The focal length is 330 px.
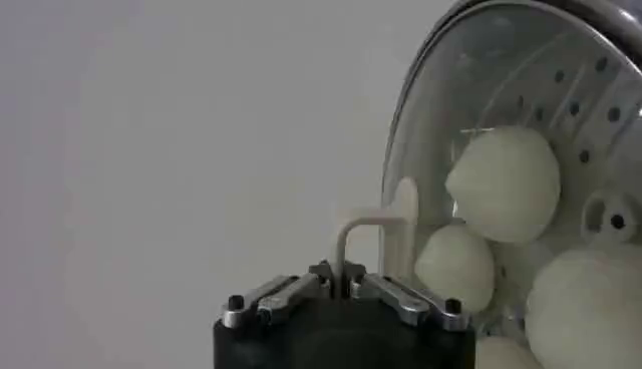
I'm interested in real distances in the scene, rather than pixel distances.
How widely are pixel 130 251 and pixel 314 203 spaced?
28.8 centimetres

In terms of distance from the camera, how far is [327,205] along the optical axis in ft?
1.658

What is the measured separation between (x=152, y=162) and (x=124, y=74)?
0.124m

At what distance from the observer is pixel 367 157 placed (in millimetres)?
493

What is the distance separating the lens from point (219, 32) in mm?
444

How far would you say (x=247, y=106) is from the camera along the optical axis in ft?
1.529

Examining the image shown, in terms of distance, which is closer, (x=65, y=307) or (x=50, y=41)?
(x=50, y=41)

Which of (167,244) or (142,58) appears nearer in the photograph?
(142,58)

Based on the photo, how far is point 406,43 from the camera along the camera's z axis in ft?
1.524

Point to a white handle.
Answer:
[386, 226]

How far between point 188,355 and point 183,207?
253 mm

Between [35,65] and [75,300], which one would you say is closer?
[35,65]

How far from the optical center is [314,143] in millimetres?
483

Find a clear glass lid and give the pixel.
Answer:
(522, 60)

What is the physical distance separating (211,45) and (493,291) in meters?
0.434

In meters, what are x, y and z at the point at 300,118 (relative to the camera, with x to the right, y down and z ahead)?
(-0.026, -0.095, 0.474)

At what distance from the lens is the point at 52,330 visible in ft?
1.695

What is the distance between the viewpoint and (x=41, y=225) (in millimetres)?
482

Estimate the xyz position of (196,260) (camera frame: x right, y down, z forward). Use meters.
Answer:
(-0.189, 0.116, 0.508)
